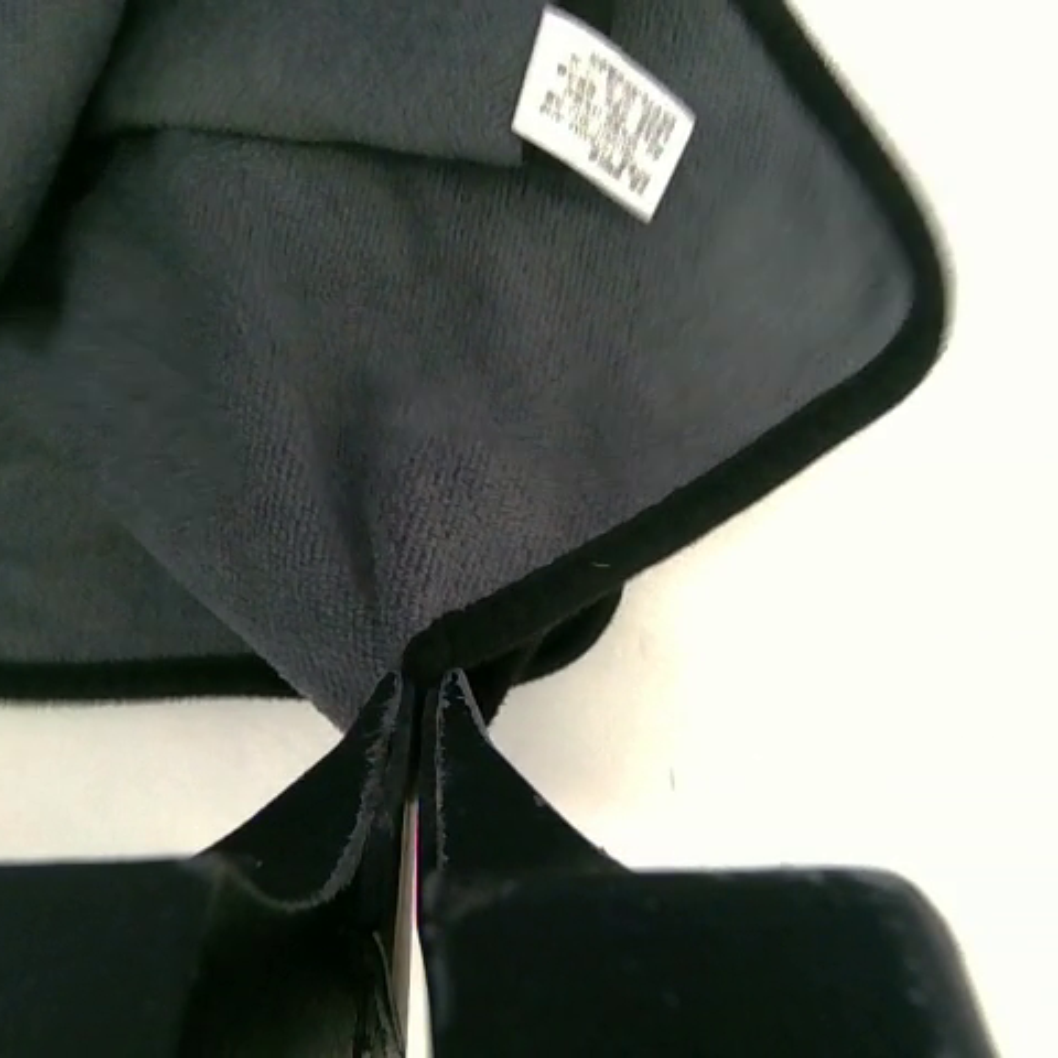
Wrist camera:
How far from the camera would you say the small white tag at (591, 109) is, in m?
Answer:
0.170 m.
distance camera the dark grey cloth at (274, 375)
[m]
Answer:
0.174 m.
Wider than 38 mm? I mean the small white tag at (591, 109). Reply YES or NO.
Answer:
NO.
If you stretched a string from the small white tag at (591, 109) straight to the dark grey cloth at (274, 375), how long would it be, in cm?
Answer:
8.3 cm.
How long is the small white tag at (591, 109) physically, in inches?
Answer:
1.4 in.
